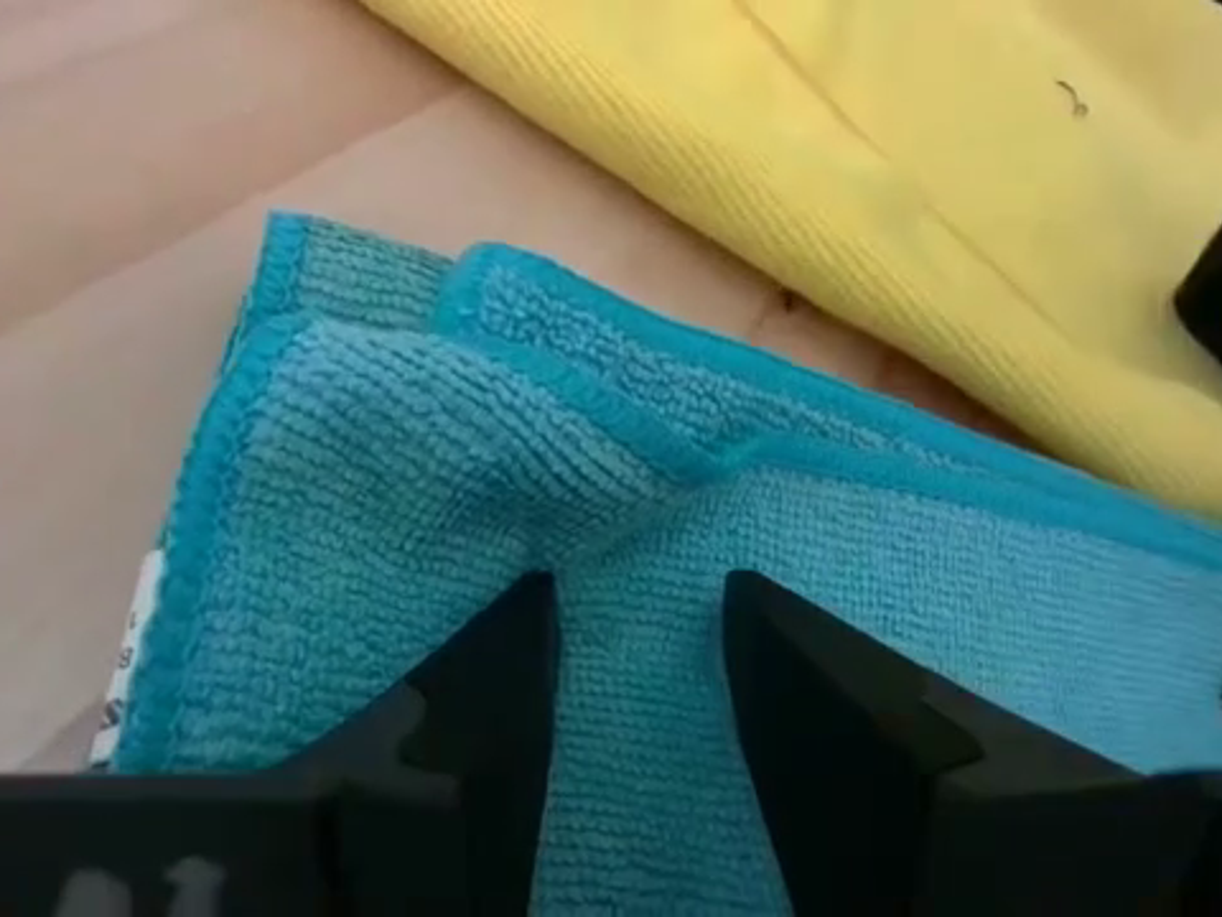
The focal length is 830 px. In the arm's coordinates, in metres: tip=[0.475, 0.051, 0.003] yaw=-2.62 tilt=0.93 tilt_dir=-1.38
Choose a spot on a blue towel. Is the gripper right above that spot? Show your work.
Blue towel: at (625, 536)
Where the gripper would land: (631, 610)
Offset right in the picture ≈ -0.002 m
Offset up in the picture ≈ 0.010 m
Picture right, in the arm's axes = (cos(yaw), sin(yaw)) = (cos(-2.62), sin(-2.62)) = (-0.867, -0.498)
Picture up, in the arm's axes = (-sin(yaw), cos(yaw)) = (0.498, -0.867)
Move = offset right × picture right + offset up × picture up = -0.002 × (-0.867, -0.498) + 0.010 × (0.498, -0.867) = (0.007, -0.008) m
New position = tip + move = (0.475, 0.051) + (0.007, -0.008) = (0.482, 0.043) m
Length of the move = √(0.007² + (-0.008)²) = 0.011 m
Lined up (within 0.02 m)? 0.011 < 0.02, so yes
